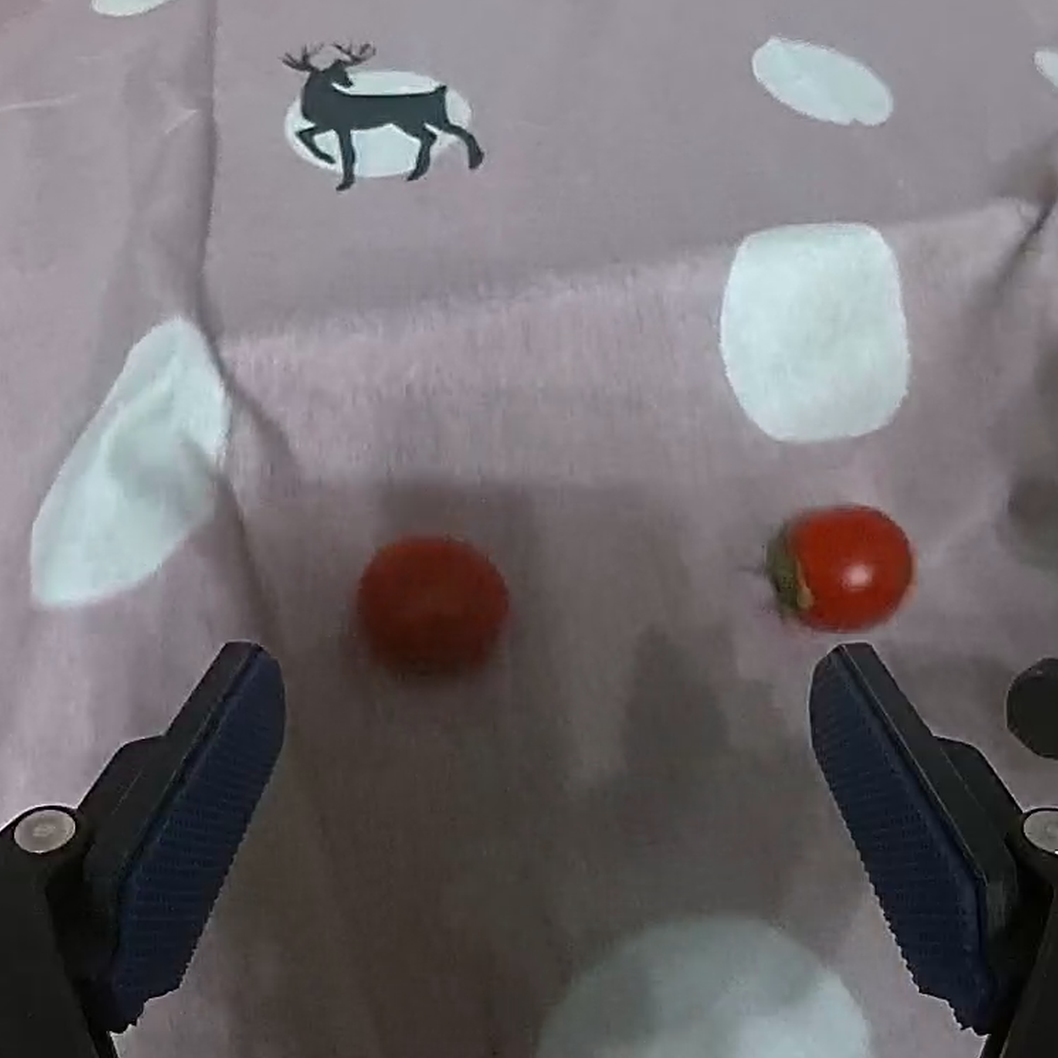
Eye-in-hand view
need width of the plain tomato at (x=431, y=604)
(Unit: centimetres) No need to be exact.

I'd estimate 3cm.

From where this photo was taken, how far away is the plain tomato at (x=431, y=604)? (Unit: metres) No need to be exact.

Its depth is about 0.17m.

